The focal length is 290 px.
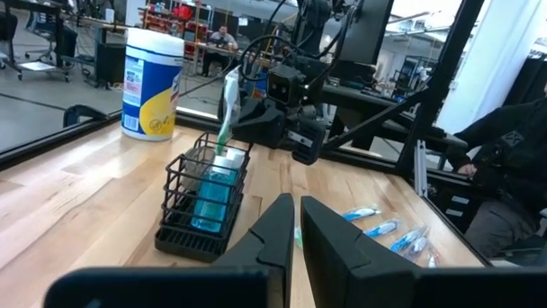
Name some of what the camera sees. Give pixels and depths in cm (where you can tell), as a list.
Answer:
- toothbrush (230,103): 38.4 cm
- white cap (223,162)

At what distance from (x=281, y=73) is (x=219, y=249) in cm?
25.6

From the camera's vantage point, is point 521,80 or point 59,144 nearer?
point 59,144

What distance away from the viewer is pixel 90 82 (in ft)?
12.418

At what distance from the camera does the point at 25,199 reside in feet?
1.224

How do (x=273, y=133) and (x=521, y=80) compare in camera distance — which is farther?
(x=521, y=80)

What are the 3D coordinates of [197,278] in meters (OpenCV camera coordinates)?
(-0.009, 0.015, 0.035)

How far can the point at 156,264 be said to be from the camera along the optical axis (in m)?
0.321

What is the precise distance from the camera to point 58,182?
16.64 inches

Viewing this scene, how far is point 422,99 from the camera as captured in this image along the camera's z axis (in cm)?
71.8

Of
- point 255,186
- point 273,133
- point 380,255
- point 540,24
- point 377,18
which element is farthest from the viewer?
point 540,24

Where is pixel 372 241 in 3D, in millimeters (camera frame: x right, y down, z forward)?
(24, 21, 69)

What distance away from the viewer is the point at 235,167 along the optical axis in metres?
0.375

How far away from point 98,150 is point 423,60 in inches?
170.97

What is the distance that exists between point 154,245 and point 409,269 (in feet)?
1.184

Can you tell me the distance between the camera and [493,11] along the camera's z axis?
3.192 metres

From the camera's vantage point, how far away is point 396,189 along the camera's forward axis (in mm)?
690

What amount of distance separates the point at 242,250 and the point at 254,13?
15.713ft
